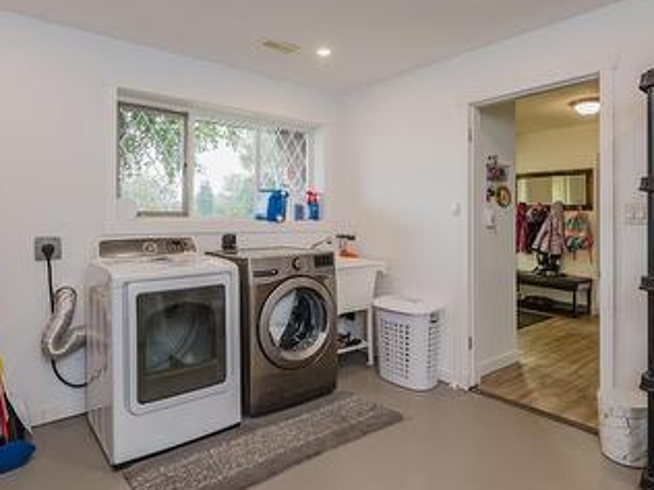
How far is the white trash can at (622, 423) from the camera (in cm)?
212.9
